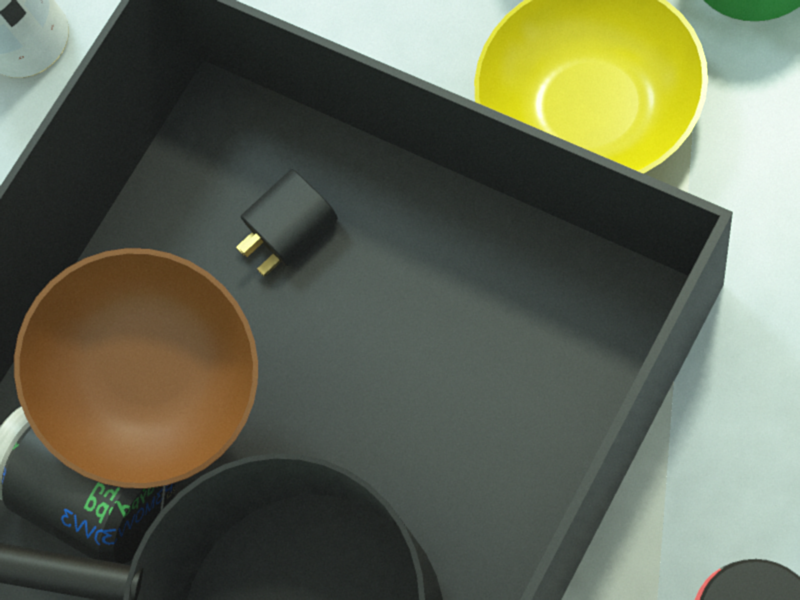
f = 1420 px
**the plug at (286, 220) further than 200 centimetres from cam**
No

**Find the depth of the point at (501, 131). No need to be exact.**
83 centimetres

**Quick one: depth of the bowl at (136, 368)? No need to be exact.**
86 centimetres

**what is distance between the plug at (286, 220) and the bowl at (136, 368)
No need to be exact.**
14 centimetres

**Please determine how far apart the point at (175, 136) and the point at (717, 147) are. No need to be exact.**
37 centimetres

**Tell me the distance from the viewpoint to the point at (722, 119). No need to be exact.**
93 centimetres

**Range to the point at (163, 256)? No need to be exact.**
82 centimetres

